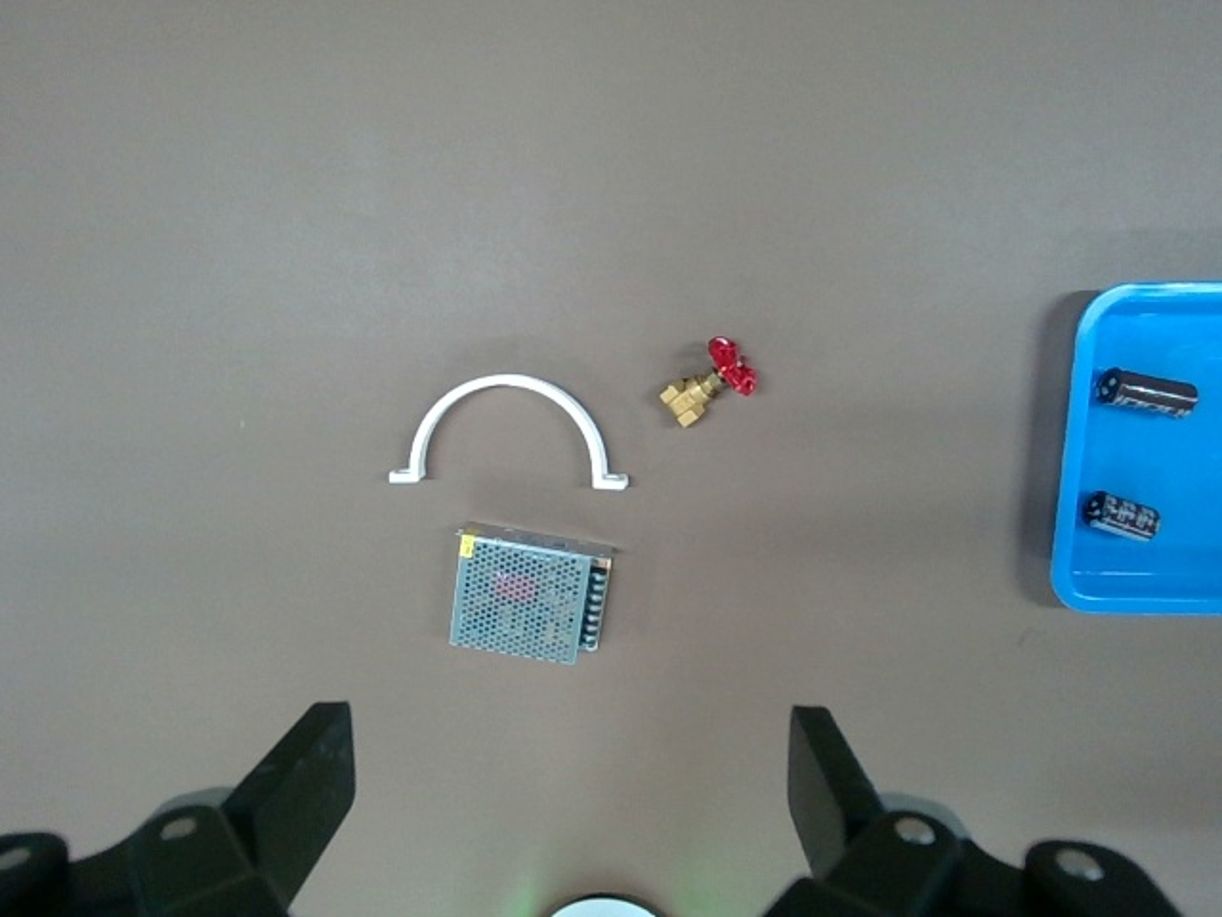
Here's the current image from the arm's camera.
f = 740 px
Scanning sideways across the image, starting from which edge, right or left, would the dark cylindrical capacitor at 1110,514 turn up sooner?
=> Right.
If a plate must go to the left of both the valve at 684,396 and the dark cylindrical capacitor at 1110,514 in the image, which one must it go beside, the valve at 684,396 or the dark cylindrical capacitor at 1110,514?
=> The valve.
